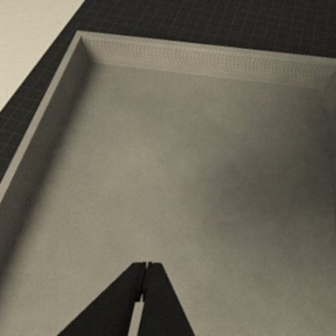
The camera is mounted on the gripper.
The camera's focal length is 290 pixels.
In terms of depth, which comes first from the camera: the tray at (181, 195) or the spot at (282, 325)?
spot at (282, 325)
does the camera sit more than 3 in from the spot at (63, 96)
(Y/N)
Y.
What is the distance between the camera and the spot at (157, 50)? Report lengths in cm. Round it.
20
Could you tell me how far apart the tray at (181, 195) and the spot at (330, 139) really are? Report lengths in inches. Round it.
4
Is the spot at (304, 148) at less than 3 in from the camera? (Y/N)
N.
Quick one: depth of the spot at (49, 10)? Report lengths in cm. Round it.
26
